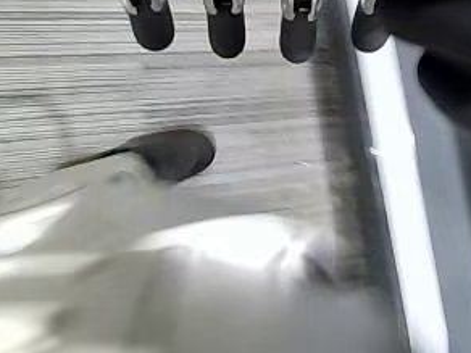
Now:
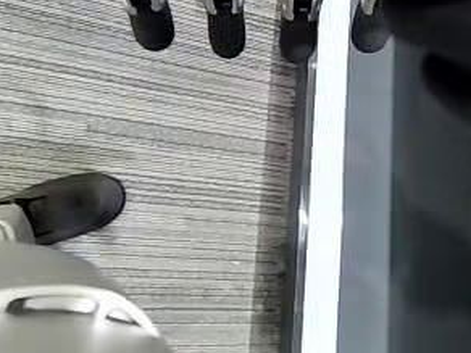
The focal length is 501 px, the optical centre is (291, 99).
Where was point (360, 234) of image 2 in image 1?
[420, 103]
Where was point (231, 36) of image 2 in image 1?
on the gripper
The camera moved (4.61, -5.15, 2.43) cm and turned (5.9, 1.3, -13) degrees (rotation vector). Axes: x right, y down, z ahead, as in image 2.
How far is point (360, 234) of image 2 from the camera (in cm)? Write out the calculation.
Same point in image 1: (420, 103)
Lens distortion: small
With the camera's turn undone = (420, 103) rotated by (-5.9, -1.3, 13) degrees = (399, 182)
Shift in y = 182 − 234 = -52 px
Pixels from centre = 182 − 99 = 83 px
Depth = (focal length × move down − pixels from centre × move ahead) / shift = (501 × (-5.15) − 83 × 2.43) / (-52) = (-2580.15 − 201.69) / (-52) = -2781.84 / (-52) = 53.5 cm
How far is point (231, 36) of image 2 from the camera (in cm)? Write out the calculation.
Same point in image 1: it moves with the camera, so can't triangulate
Depth by eye ≈ 19.2 cm
